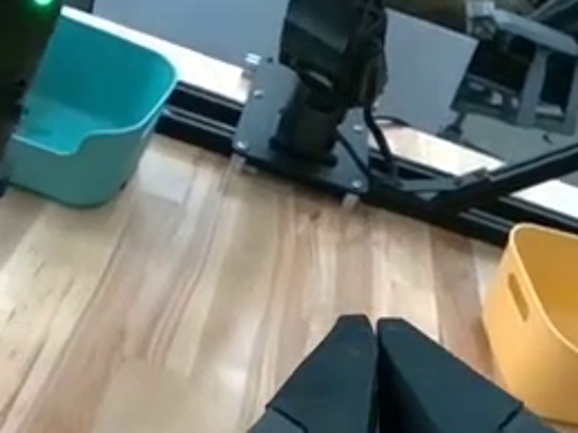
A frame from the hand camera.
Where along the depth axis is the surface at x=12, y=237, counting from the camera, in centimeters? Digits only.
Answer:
49.6
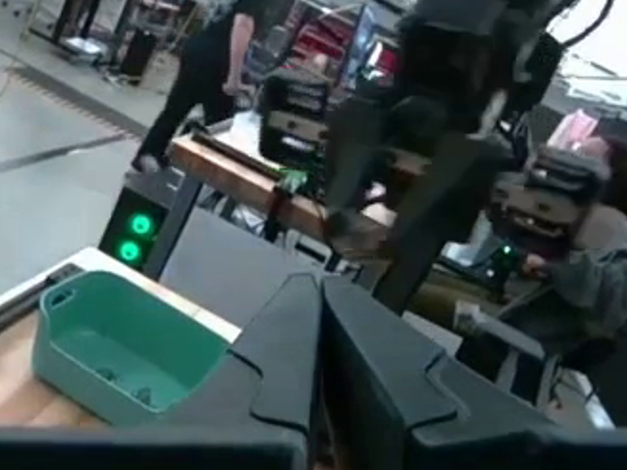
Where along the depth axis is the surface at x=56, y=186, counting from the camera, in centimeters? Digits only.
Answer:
321.7
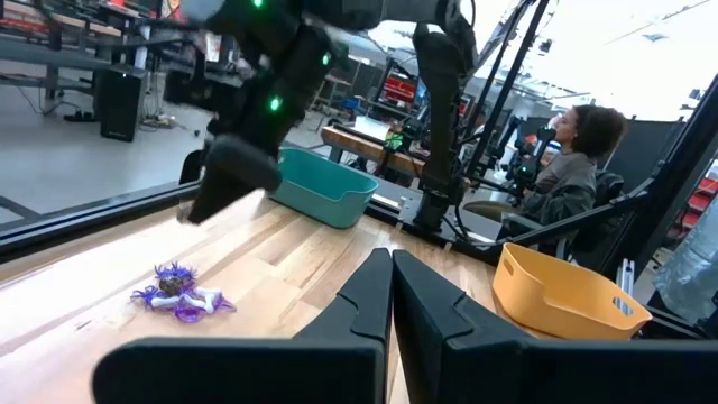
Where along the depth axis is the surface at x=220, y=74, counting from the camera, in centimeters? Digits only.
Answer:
29.9
